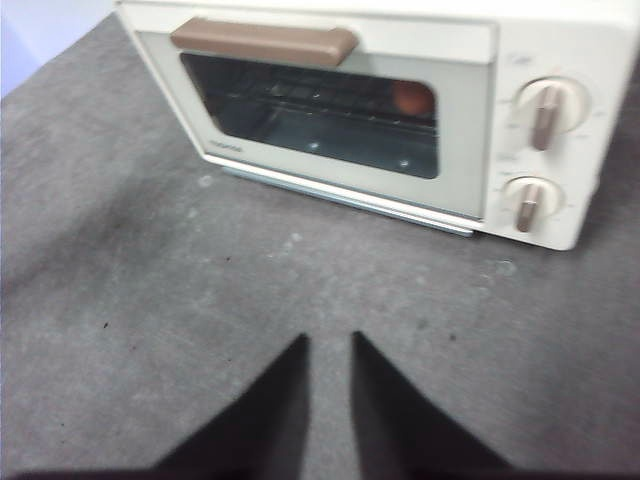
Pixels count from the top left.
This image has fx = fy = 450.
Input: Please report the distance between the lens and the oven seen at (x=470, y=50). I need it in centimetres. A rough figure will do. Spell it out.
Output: twenty-five centimetres
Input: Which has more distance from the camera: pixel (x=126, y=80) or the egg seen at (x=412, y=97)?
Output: pixel (x=126, y=80)
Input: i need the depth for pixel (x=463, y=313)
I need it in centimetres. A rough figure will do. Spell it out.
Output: thirty-five centimetres
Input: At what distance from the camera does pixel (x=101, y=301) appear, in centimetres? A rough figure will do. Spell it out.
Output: forty-three centimetres
